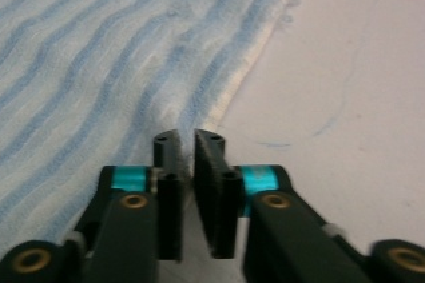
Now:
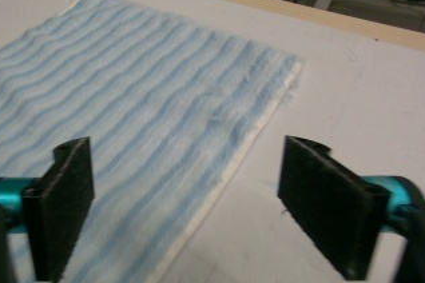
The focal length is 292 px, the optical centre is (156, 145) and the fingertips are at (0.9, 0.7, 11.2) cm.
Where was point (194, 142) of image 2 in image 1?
[150, 84]
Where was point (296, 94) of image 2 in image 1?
[296, 14]
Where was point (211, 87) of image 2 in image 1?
[175, 4]
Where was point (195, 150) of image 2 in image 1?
[153, 100]
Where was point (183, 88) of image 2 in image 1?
[133, 7]
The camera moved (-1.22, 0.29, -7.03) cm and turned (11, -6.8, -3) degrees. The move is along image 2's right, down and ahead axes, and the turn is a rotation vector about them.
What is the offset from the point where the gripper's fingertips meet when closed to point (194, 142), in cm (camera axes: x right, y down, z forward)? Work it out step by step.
In image 1: (150, 84)
Lens distortion: small
Without the rotation = (150, 84) rotated by (-11, 6.8, 3) degrees = (186, 141)
Disparity in x = 186 - 194 = -8 px, too small to triangulate
Estimated depth ≈ 19.9 cm
Right of the camera = (x - centre x) * depth / focal length = (194 - 156) * 19.9 / 292 = 2.6 cm
Down from the camera = (y - centre y) * depth / focal length = (142 - 145) * 19.9 / 292 = -0.2 cm
From the fingertips = (right, down, depth) - fingertips = (2.6, -0.2, 19.9) - (0.9, 0.7, 11.2) = (1.7, -0.9, 8.7) cm
Is that point where the fingertips would close? no
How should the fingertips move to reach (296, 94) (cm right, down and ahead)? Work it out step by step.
In image 1: (296, 14)
Lens distortion: small
Without the rotation = (296, 14) rotated by (-11, 6.8, 3) degrees = (336, 79)
Disparity in x = 336 - 296 = 40 px
Pixels from centre = 336 - 156 = 180 px
Depth = (focal length * move right - pixels from centre * move ahead) / disparity = (292 * (-1.22) - 180 * (-7.03)) / 40 = (-356.24 - (-1265.4)) / 40 = 909.16 / 40 = 22.7 cm
Right of the camera = (x - centre x) * depth / focal length = (296 - 156) * 22.7 / 292 = 10.9 cm
Down from the camera = (y - centre y) * depth / focal length = (94 - 145) * 22.7 / 292 = -4.0 cm
From the fingertips = (right, down, depth) - fingertips = (10.9, -4.0, 22.7) - (0.9, 0.7, 11.2) = (10.0, -4.7, 11.5) cm
Is that point where the fingertips would close? no
